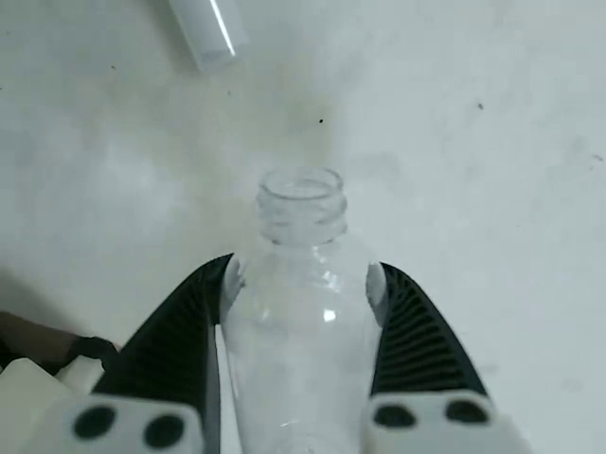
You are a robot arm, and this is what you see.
<question>What's the camera depth reading for the white table at <473, 142>?</question>
<answer>approximately 0.150 metres</answer>
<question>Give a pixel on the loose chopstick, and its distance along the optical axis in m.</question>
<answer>This photo doesn't show any loose chopstick.</answer>
